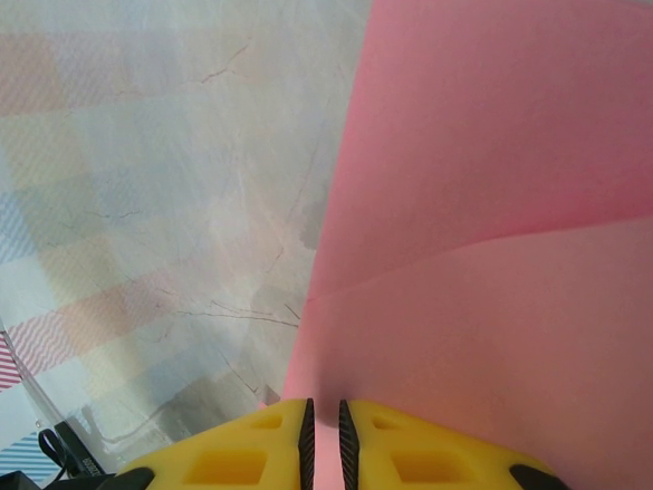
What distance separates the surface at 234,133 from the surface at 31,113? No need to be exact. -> 131 millimeters
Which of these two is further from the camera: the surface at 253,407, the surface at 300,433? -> The surface at 253,407
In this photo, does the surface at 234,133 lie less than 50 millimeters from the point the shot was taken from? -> No
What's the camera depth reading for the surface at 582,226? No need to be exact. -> 49 millimeters
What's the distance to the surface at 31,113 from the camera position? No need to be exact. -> 169 millimeters
